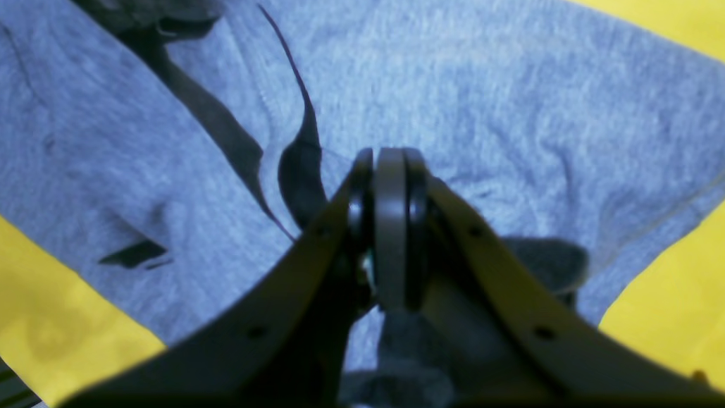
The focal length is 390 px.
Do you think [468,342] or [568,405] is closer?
[568,405]

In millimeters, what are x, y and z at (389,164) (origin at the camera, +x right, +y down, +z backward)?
(7, -10, -99)

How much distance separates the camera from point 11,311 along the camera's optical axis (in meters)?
0.223

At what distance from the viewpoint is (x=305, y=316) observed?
0.215ft

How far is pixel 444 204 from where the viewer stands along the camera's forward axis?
0.305 feet

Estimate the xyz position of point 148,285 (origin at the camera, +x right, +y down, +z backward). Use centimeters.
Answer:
(-9.3, 3.5, -17.7)

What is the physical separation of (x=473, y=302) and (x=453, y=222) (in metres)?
0.021

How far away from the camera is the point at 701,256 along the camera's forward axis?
15.9cm

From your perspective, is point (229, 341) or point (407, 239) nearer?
point (229, 341)

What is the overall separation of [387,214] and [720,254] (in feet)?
0.547

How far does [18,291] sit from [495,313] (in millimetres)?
261

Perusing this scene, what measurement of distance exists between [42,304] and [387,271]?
21.8cm

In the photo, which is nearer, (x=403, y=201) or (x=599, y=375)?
(x=599, y=375)

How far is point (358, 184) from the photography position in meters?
0.099

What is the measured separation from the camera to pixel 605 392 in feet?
0.151

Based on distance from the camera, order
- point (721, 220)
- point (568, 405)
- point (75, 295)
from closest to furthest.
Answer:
1. point (568, 405)
2. point (721, 220)
3. point (75, 295)

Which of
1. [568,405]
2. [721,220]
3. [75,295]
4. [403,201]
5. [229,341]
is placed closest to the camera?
[568,405]

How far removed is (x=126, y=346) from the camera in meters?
0.212

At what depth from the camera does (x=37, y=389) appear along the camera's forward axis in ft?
0.731

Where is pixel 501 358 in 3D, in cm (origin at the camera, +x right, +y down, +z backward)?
(2.3, 2.5, -6.2)

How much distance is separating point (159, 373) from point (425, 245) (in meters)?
0.060

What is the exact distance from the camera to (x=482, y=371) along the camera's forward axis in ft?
0.224

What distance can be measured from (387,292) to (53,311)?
211mm
